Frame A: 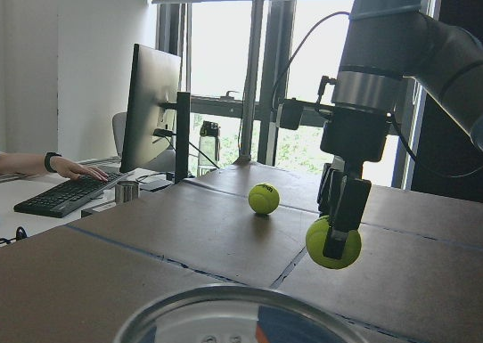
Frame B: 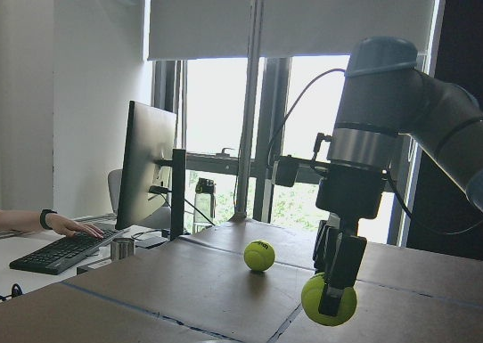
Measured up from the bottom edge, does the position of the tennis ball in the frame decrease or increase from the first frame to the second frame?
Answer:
decrease
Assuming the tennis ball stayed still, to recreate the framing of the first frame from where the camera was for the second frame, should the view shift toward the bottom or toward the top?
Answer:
toward the bottom
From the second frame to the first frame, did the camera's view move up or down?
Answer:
down
